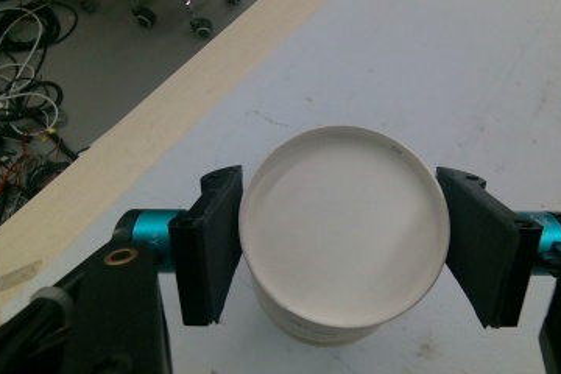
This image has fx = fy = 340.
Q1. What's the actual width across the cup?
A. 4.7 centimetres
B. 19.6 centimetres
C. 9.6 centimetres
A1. A

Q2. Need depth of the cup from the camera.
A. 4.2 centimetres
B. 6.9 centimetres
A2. B

